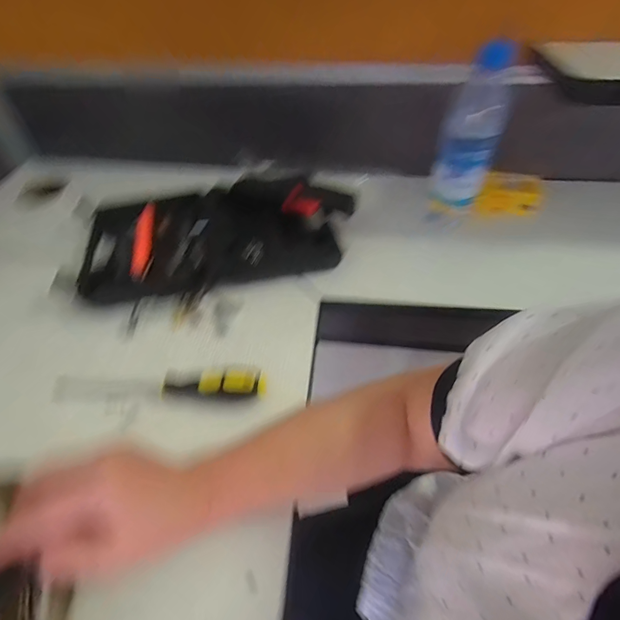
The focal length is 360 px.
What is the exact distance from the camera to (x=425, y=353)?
0.589m

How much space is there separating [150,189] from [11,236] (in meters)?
0.220

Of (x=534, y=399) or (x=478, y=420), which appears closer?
(x=534, y=399)

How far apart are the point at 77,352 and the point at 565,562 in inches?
18.03

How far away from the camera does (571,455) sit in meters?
0.200

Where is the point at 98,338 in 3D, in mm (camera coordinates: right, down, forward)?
(-245, 33, 416)

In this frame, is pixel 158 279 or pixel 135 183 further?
pixel 135 183

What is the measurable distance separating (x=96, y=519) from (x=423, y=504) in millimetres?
407

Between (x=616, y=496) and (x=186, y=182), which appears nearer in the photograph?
(x=616, y=496)

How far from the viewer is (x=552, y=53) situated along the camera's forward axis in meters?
0.515

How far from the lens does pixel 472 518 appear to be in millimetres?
231

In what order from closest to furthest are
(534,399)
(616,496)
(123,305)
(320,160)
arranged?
(616,496), (534,399), (123,305), (320,160)

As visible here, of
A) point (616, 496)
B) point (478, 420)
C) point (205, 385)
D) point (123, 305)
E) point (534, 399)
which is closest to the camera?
point (616, 496)

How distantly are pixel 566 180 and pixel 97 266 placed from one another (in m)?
0.742

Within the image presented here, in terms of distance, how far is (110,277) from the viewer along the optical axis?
1.519ft

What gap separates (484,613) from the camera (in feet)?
0.658

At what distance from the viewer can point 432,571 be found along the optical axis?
0.238 metres

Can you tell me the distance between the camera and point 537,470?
0.707ft

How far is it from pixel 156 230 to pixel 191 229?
5.1 centimetres

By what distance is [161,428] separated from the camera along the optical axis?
0.362m

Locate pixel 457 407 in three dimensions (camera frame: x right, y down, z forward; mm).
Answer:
(103, 68, 252)

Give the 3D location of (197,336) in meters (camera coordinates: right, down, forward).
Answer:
(-0.133, 0.031, 0.427)

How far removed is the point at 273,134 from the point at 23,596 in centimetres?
65.8
